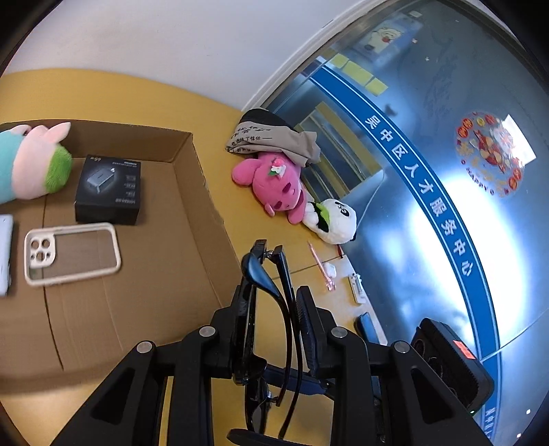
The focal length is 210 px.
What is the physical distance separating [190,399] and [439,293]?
0.843 m

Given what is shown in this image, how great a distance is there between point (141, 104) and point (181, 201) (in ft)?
1.229

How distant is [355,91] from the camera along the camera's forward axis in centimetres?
67.0

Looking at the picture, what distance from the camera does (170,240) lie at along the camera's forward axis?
31.4 cm

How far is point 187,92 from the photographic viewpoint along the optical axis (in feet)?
2.108

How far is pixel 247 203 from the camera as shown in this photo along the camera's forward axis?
1.697ft

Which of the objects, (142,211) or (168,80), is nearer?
(142,211)

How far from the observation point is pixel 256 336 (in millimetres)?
334

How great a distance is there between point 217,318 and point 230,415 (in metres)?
0.259

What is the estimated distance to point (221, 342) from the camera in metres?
0.074

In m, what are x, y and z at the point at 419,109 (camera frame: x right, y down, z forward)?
(0.546, -0.470, 0.529)

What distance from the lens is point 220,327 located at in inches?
3.26

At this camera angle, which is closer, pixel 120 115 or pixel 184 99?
pixel 120 115

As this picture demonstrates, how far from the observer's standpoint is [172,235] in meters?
0.323

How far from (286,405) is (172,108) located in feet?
2.631

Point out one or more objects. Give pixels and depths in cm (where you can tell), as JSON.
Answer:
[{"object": "open cardboard box", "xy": [213, 212], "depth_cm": 31.3}, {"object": "teal-pink plush", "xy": [34, 164]}, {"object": "clear phone case", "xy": [72, 253]}, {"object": "pink pen", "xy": [321, 267], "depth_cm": 58.7}, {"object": "black charger carton", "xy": [108, 189], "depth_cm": 22.4}, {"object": "beige cloth", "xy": [275, 137], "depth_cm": 56.7}]

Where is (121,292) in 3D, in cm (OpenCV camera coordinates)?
(-19.4, 7.1, 22.0)

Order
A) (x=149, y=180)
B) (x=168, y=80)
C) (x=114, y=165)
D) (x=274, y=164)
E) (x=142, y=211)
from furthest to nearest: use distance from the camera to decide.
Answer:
(x=168, y=80), (x=274, y=164), (x=149, y=180), (x=142, y=211), (x=114, y=165)
